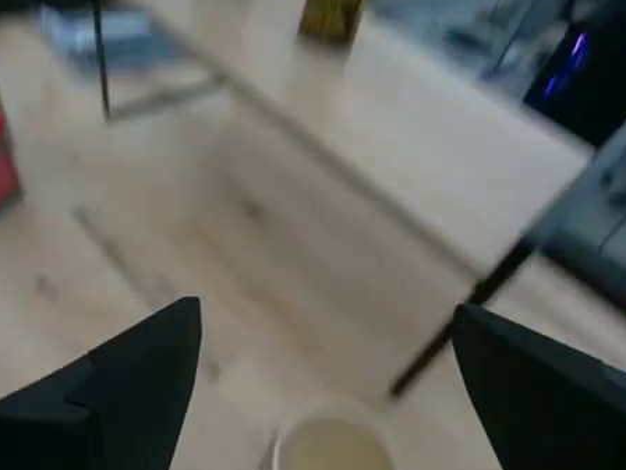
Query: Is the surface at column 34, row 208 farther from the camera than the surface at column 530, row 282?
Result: No
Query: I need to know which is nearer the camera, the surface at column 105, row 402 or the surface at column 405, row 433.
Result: surface at column 105, row 402
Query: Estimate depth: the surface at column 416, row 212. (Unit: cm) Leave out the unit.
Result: 26
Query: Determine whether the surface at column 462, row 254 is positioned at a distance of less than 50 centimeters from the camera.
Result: Yes
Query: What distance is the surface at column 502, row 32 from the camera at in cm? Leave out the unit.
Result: 306
